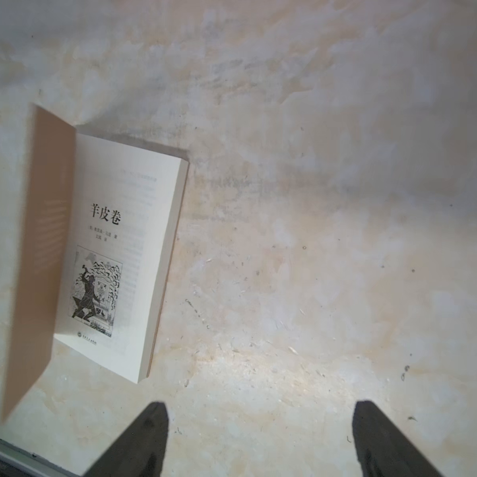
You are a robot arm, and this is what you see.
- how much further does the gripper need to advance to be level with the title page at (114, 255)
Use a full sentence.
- Depth-wise, along the approach, the title page at (114, 255) lies in front of the fingers by 18.1cm.
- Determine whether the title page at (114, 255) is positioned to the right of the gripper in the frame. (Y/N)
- N
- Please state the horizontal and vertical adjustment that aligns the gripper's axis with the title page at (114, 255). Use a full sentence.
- In the gripper's own frame, pointing the fingers straight at the title page at (114, 255) calls for a shift of 15.7cm to the left and 4.1cm down.
